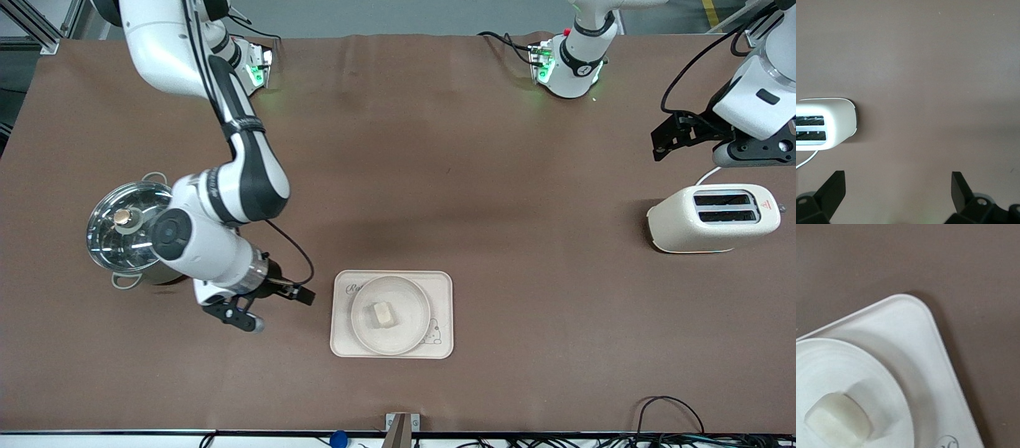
Operator: What's the range from the camera to the bun seen at x=839, y=422? Answer in centimeters.
Robot: 36.4 centimetres.
Operator: Looking at this photo, what's the depth of the tray seen at x=948, y=398? Answer in centimeters.
Robot: Maybe 35.8 centimetres.
Operator: Depth estimate for the spot at pixel x=825, y=331, please. Answer in centimeters.
Robot: Maybe 40.6 centimetres.
Operator: How much distance separates the camera from the spot at pixel x=916, y=384? Answer in centimeters.
Robot: Estimated at 37.1 centimetres.
